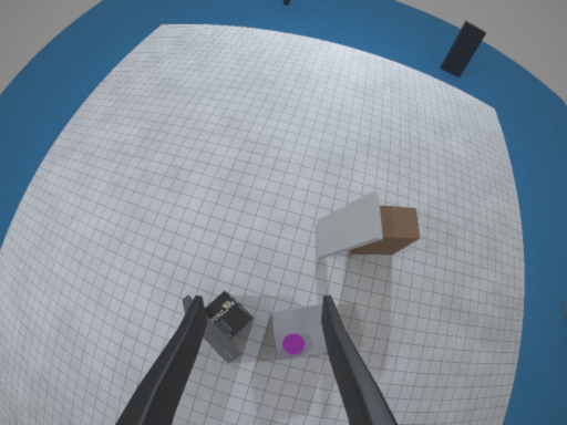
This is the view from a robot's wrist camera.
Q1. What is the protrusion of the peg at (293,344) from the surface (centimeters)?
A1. 1

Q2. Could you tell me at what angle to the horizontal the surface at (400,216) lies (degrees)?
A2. 0

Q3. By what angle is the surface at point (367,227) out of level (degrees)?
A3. 63

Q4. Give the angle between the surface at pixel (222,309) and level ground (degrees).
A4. 0

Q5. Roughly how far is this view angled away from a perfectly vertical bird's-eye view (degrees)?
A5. 23

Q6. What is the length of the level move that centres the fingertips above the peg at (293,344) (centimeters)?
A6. 5

